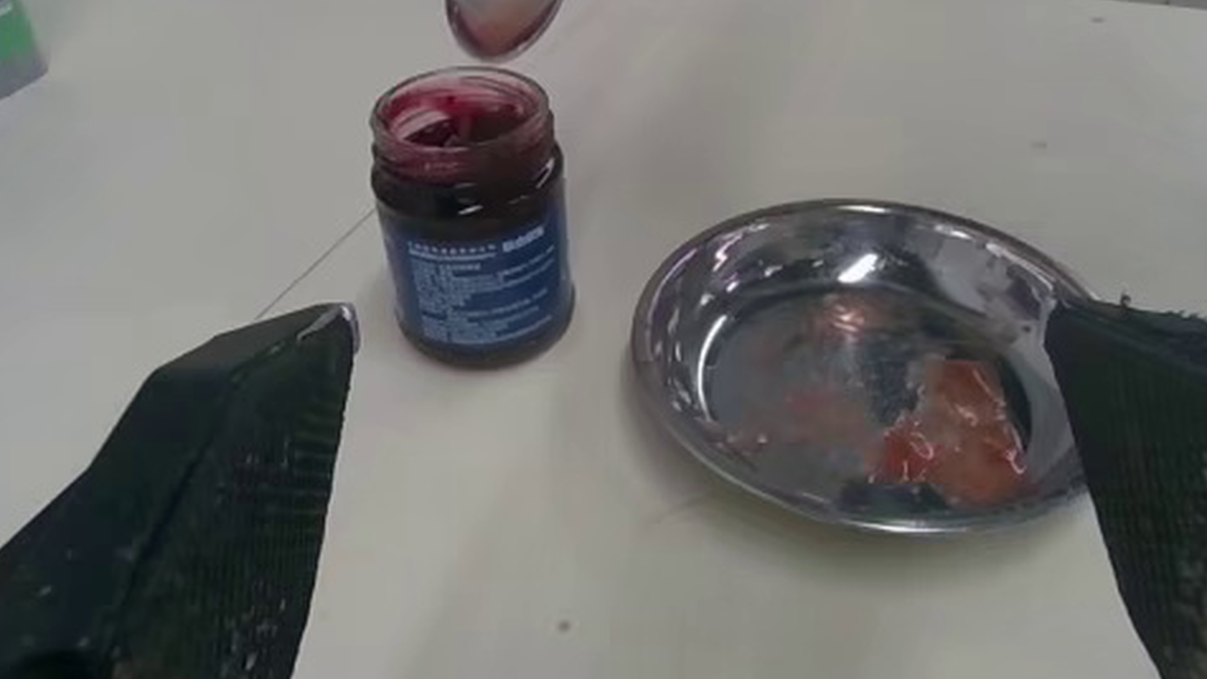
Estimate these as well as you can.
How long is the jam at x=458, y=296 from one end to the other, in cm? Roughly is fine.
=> The span of the jam at x=458, y=296 along its longest direction is 9 cm.
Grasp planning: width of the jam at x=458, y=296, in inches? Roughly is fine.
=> Side to side, the width of the jam at x=458, y=296 is about 2 in.
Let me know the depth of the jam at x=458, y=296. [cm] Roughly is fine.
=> From the lens, the jam at x=458, y=296 is about 29 cm away.
